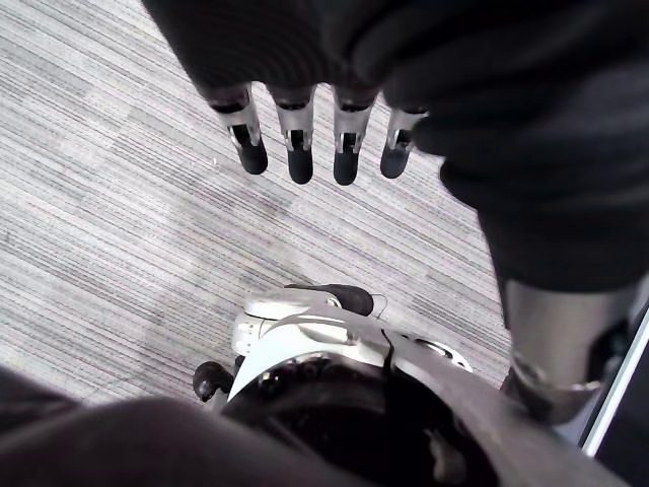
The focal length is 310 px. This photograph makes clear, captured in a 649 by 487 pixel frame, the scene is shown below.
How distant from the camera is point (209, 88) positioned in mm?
101

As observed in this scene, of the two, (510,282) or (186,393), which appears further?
(186,393)

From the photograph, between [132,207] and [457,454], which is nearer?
[457,454]

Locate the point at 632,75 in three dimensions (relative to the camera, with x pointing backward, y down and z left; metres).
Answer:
(-0.042, -0.025, -0.042)

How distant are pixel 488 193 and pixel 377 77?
0.105ft

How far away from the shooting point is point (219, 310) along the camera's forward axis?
1.827 feet

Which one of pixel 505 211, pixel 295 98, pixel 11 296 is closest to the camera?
pixel 505 211

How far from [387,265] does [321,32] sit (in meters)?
0.55

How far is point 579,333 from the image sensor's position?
70 millimetres

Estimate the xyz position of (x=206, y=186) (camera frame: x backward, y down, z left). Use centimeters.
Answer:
(-55.6, -12.0, 23.0)

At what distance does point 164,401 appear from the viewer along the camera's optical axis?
0.07 m

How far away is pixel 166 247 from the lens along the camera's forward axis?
1.792 feet

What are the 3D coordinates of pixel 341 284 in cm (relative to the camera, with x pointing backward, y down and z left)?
(-58.8, 6.2, -1.5)

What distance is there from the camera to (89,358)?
52.8 centimetres

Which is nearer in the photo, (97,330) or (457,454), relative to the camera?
(457,454)

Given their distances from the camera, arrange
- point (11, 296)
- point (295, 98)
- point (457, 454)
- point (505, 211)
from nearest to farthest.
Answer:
point (505, 211)
point (457, 454)
point (295, 98)
point (11, 296)

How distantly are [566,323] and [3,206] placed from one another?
760mm

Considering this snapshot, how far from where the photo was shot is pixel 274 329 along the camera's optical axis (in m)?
0.21

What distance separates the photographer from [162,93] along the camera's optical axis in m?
0.55

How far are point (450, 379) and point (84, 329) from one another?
63.8 centimetres

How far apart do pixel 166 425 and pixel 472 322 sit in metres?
0.64

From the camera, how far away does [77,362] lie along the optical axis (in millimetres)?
525

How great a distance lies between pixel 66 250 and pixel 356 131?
60.2cm
